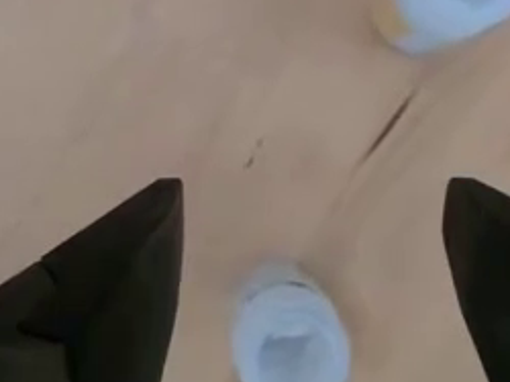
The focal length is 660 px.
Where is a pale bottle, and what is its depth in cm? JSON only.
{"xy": [290, 344], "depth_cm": 18.3}
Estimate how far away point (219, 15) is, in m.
0.24
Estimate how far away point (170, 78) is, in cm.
24.3
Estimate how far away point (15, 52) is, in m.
0.24
